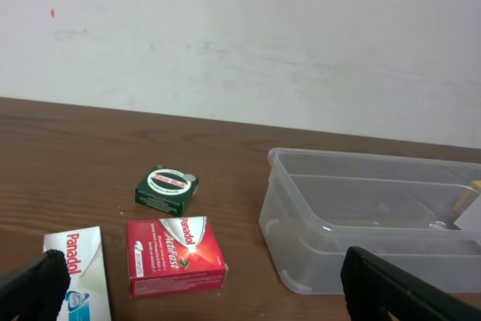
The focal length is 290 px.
What movement along the gripper's own three axes takes its tips to the red box at (176,264)?
1.9 cm left, 12.6 cm down, 12.3 cm forward
What's the forward offset of the green box at (165,191) from the fingertips along the tool axis?
23.3 cm
How far left or right should I steer the arm to line up with the green box at (165,191)?
4.1 cm left
What distance lies between the white box at (85,302) and the tips of the gripper?
17.0 cm
